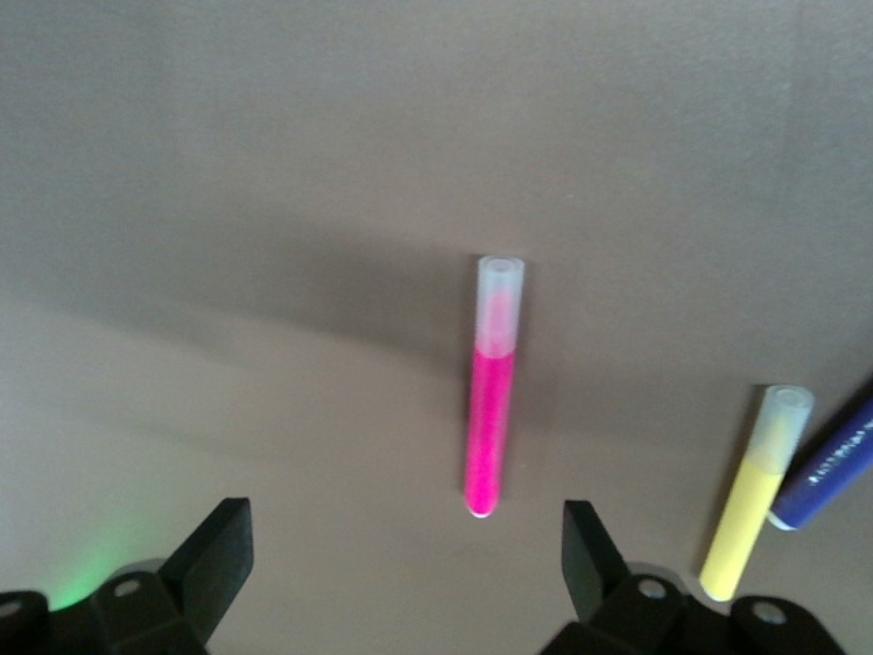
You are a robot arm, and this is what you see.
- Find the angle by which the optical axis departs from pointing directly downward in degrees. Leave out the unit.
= 34
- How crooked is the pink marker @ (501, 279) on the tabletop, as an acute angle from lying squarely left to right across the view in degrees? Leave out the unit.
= 90
